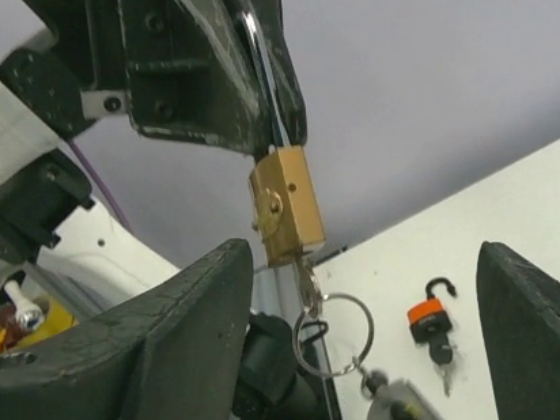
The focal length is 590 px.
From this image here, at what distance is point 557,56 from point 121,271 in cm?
63.2

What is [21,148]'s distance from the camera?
45.5cm

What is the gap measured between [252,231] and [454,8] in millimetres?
422

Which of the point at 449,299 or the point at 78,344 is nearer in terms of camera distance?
the point at 78,344

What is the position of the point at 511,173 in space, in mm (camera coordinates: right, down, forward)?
(325, -51, 790)

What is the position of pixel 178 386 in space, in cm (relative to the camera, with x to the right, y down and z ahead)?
(-1.5, 2.7, 9.6)

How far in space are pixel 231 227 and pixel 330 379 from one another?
0.280 metres

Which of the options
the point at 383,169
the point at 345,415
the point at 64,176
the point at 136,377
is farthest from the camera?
the point at 383,169

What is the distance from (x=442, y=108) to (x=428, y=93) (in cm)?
3.3

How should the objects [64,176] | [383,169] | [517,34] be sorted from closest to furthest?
[64,176], [517,34], [383,169]

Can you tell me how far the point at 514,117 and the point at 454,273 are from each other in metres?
0.271

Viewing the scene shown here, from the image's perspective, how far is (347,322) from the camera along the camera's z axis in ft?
2.460

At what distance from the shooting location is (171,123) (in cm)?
21.3

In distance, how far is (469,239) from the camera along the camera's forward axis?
742mm

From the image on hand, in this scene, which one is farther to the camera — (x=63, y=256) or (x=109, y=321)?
(x=63, y=256)

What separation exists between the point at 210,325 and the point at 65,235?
18.29 inches

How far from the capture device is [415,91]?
0.784 meters

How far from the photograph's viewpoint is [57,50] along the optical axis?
31.9 cm

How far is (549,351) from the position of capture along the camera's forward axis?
83mm

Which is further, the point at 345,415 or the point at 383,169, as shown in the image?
the point at 383,169

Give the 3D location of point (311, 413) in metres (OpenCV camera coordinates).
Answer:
(0.036, 0.215, 0.636)

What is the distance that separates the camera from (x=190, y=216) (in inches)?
33.77

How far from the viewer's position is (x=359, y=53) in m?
0.748
